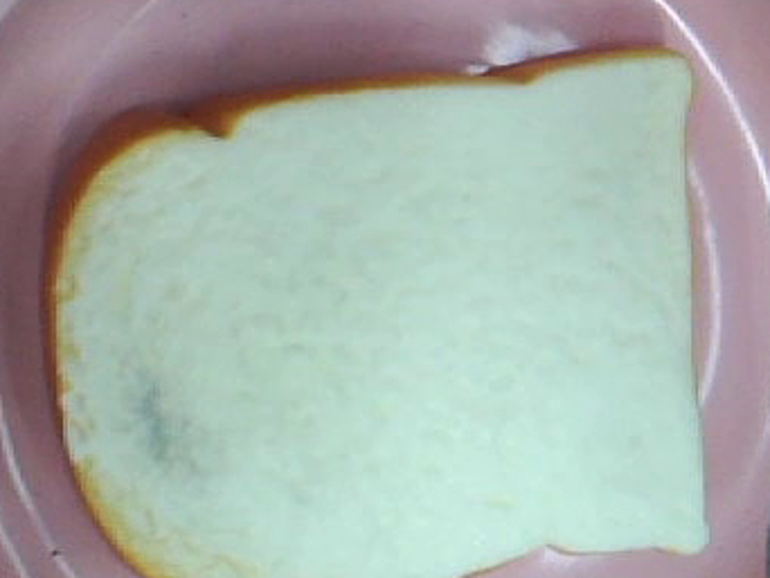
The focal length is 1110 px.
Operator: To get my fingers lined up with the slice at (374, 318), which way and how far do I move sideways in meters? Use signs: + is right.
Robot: 0.005
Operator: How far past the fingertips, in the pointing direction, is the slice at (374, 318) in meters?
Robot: 0.090
